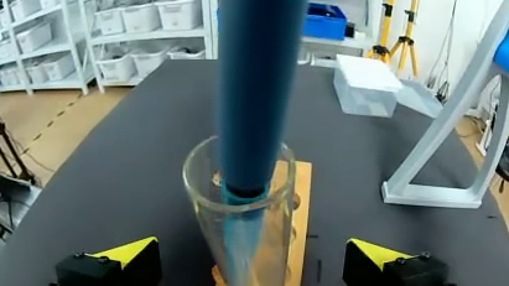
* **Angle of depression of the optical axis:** 39 degrees
